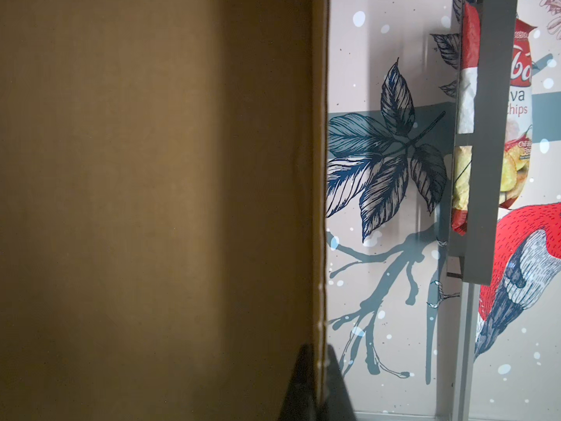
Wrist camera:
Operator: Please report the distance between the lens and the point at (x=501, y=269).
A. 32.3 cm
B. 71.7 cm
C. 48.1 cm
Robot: C
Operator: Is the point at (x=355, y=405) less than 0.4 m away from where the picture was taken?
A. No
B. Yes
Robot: A
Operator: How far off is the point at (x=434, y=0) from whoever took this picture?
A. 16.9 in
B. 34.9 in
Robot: A
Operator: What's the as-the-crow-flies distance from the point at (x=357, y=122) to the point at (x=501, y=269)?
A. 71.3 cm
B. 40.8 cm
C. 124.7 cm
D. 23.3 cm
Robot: B
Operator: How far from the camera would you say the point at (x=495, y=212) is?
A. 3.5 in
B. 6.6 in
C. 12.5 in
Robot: C
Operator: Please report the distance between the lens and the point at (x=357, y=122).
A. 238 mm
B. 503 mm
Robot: B
